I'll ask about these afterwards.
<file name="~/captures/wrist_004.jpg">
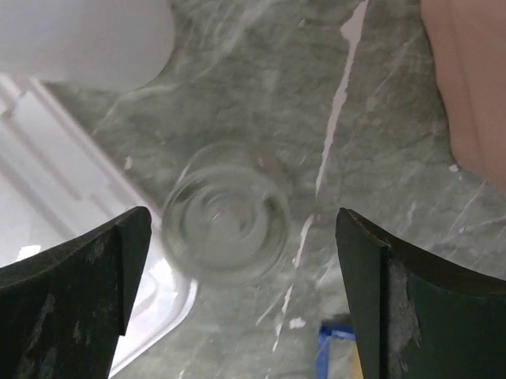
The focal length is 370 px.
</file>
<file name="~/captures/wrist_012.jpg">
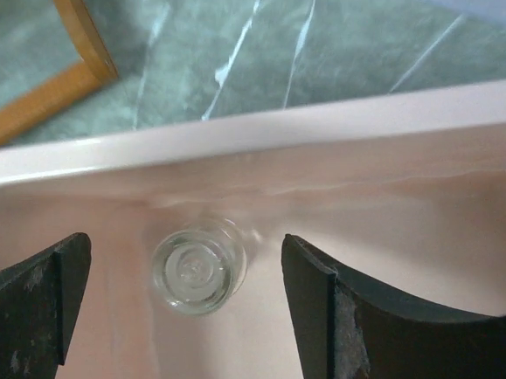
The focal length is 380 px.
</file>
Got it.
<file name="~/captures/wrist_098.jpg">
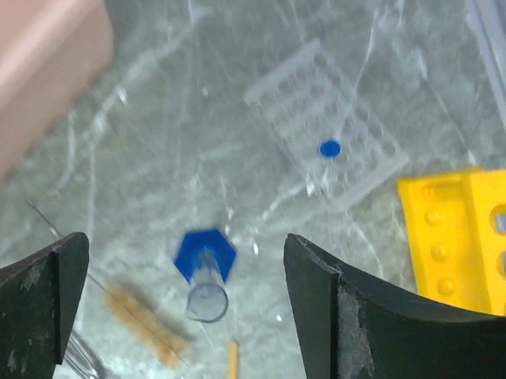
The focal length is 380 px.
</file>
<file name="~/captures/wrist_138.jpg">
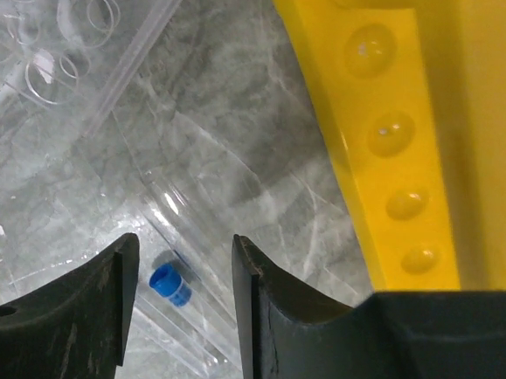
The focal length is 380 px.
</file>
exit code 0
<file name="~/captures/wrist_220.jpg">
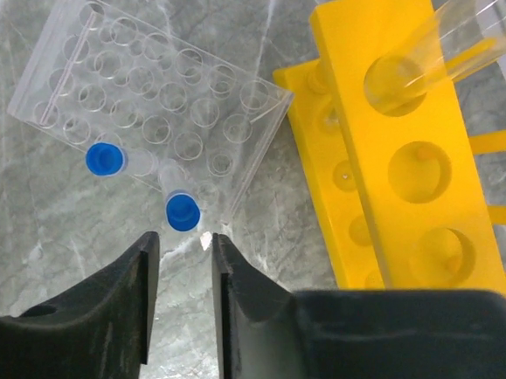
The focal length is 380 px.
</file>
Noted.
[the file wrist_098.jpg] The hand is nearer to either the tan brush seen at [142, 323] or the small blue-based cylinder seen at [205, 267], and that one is the small blue-based cylinder.
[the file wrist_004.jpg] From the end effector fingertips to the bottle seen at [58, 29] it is 9 centimetres.
